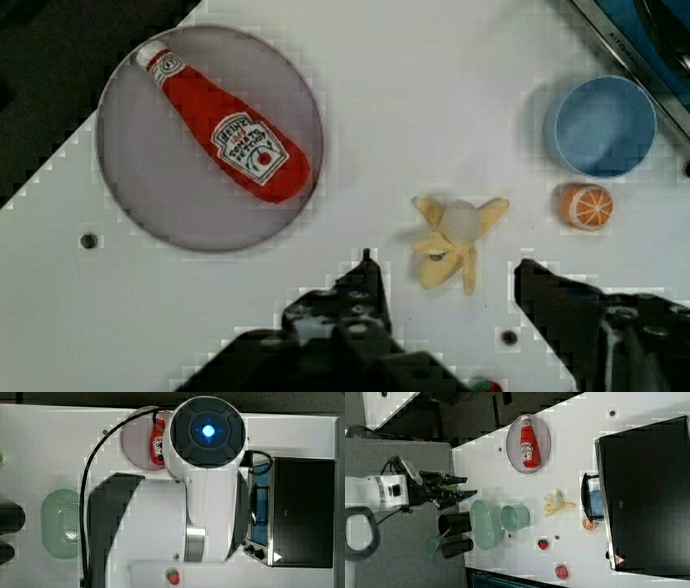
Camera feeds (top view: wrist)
So how far away from us is point (503,188) in this picture?
Options: 56 centimetres | 37 centimetres
56 centimetres
Distance of the white tabletop at (367,105) from the lens?
Options: 6 centimetres | 56 centimetres | 13 centimetres | 27 centimetres
56 centimetres
Looking at this photo, what's the depth of the orange slice at (587,205)?
Options: 90 centimetres | 250 centimetres | 54 centimetres | 150 centimetres
54 centimetres
dist the orange slice at (587,205) to the white tabletop at (367,105)?
Options: 26 centimetres | 16 centimetres | 10 centimetres
26 centimetres
Please report the distance between the lens and point (381,20).
Options: 93 centimetres | 56 centimetres
56 centimetres
What's the range from the camera to point (339,143)?
Options: 55 centimetres | 18 centimetres | 10 centimetres | 32 centimetres
55 centimetres
